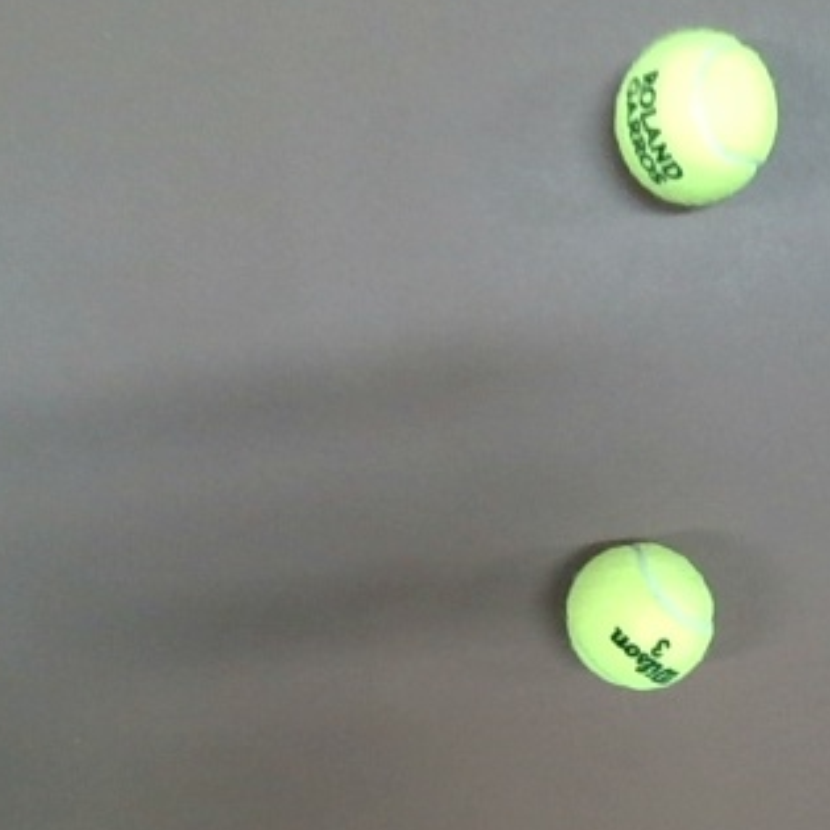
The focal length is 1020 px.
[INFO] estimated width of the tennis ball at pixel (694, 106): 6.5 centimeters.
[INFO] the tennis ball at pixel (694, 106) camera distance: 39.9 centimeters.
